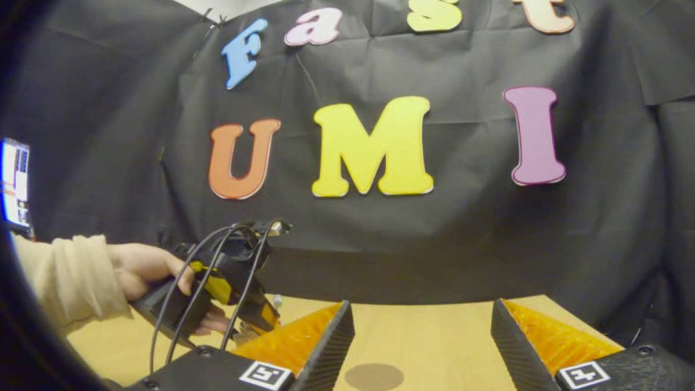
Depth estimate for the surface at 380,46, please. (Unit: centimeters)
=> 84.8 cm
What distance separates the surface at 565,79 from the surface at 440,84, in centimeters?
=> 37.7 cm
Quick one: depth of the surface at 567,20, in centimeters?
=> 56.9 cm
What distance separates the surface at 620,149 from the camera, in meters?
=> 0.491 m
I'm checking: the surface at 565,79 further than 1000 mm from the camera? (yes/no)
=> no
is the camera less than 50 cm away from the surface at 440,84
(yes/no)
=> no
